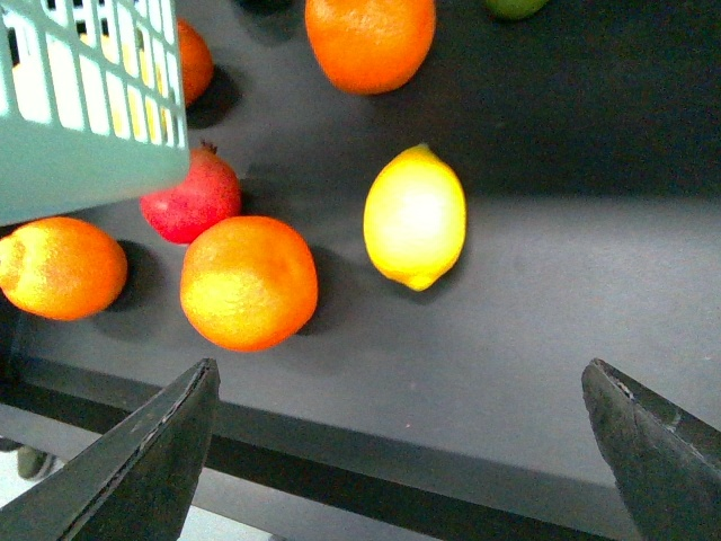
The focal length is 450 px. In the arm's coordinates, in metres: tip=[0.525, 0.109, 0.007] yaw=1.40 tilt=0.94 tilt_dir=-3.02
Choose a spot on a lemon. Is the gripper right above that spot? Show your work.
Lemon: at (414, 218)
Spot straight below the gripper: (487, 421)
Error right in the image ≈ -0.028 m
Error up in the image ≈ 0.114 m
Image right, in the arm's axes = (cos(yaw), sin(yaw)) = (cos(1.40), sin(1.40)) = (0.170, 0.985)
Image up, in the arm's axes = (-sin(yaw), cos(yaw)) = (-0.985, 0.170)
Move = error right × image right + error up × image up = -0.028 × (0.170, 0.985) + 0.114 × (-0.985, 0.170) = (-0.117, -0.008) m
Goal = tip + move = (0.525, 0.109) + (-0.117, -0.008) = (0.408, 0.101) m
Length of the move = √((-0.117)² + (-0.008)²) = 0.117 m
Lined up (within 0.02 m)? 0.117 ≥ 0.02, so no
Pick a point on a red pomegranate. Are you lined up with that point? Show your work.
Red pomegranate: at (190, 201)
Spot straight below the gripper: (487, 421)
Error right in the image ≈ -0.193 m
Error up in the image ≈ 0.151 m
Image right, in the arm's axes = (cos(yaw), sin(yaw)) = (cos(1.40), sin(1.40)) = (0.170, 0.985)
Image up, in the arm's axes = (-sin(yaw), cos(yaw)) = (-0.985, 0.170)
Move = error right × image right + error up × image up = -0.193 × (0.170, 0.985) + 0.151 × (-0.985, 0.170) = (-0.182, -0.164) m
Goal = tip + move = (0.525, 0.109) + (-0.182, -0.164) = (0.343, -0.055) m
Length of the move = √((-0.182)² + (-0.164)²) = 0.245 m
Lined up (within 0.02 m)? 0.245 ≥ 0.02, so no
